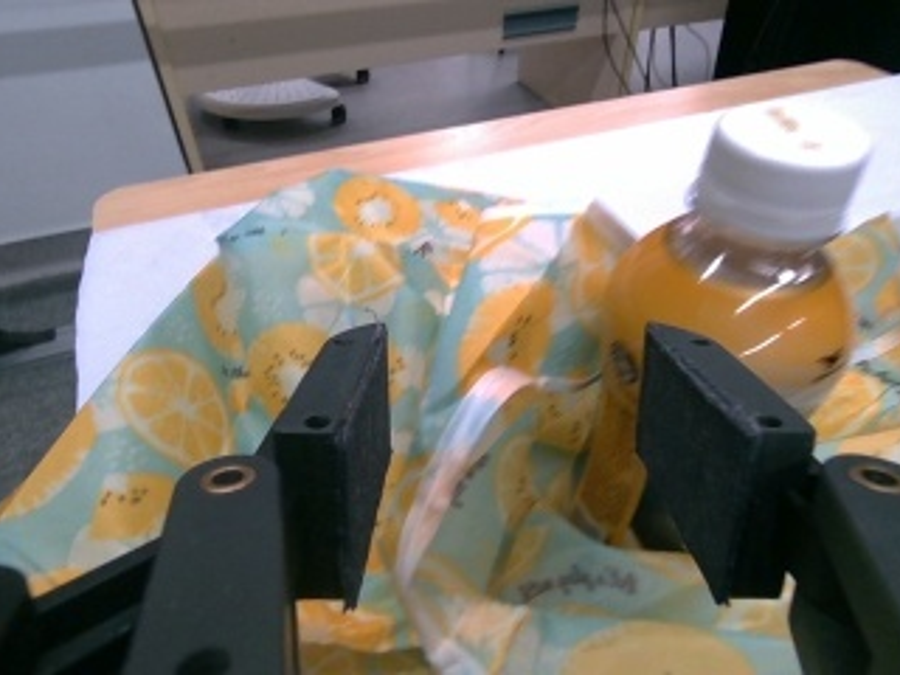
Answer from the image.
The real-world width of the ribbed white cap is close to 0.028 m.
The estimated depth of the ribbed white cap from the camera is 0.116 m.
